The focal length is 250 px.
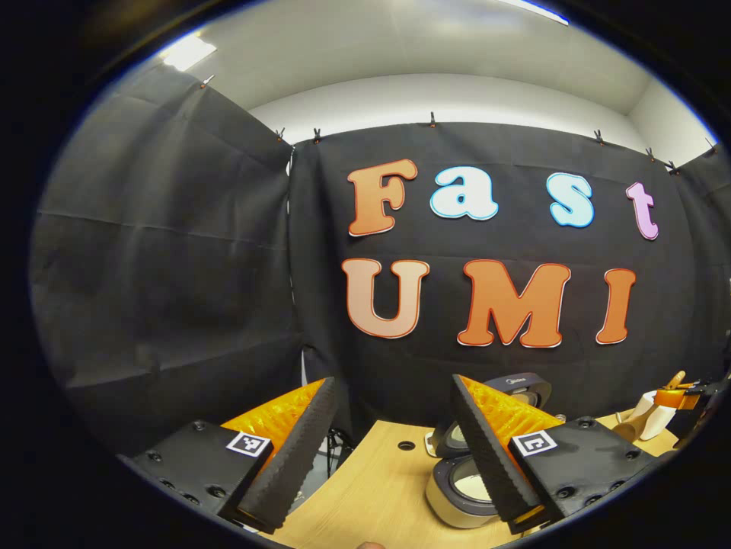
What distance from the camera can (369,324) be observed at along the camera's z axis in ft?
2.872

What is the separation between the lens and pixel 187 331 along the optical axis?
0.516 meters

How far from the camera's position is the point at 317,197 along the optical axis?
3.212 feet

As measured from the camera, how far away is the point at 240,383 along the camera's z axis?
64.3 centimetres

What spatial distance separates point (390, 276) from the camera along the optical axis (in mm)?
833

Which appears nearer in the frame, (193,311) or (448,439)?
(448,439)

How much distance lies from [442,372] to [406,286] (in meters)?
0.365

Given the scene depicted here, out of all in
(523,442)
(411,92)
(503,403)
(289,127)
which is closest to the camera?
(523,442)

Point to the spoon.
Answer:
(675,378)

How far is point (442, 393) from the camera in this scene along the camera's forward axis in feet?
2.429

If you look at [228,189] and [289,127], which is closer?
[228,189]

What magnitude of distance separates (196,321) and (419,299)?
0.699 m

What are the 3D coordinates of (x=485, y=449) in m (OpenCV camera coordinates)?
(0.048, 0.085, 0.068)

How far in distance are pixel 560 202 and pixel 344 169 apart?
2.782 ft

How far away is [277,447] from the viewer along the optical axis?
0.070 meters

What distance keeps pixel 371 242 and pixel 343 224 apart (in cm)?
14.6

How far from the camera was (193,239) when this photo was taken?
562 millimetres

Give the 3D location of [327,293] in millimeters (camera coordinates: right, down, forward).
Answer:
(-151, 84, 958)

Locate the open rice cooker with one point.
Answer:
[460, 488]
